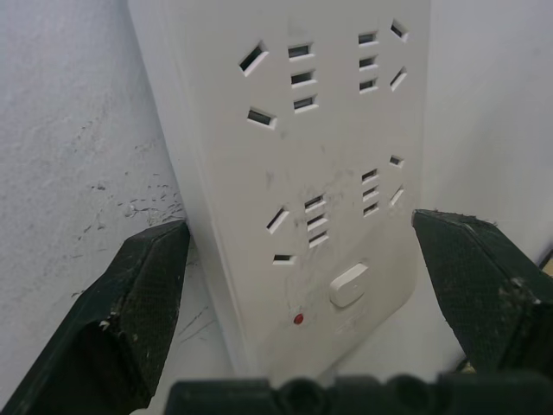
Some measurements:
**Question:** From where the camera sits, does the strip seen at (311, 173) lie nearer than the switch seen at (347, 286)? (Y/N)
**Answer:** Y.

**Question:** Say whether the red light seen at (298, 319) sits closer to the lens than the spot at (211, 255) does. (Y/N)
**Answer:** N.

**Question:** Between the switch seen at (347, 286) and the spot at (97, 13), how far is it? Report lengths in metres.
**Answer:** ~0.115 metres.

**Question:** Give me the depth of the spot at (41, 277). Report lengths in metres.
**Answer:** ~0.096 metres.

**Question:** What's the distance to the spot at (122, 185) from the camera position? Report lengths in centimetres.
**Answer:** ~10.0 centimetres.

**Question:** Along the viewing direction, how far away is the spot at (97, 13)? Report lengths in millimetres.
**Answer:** ~84 millimetres.

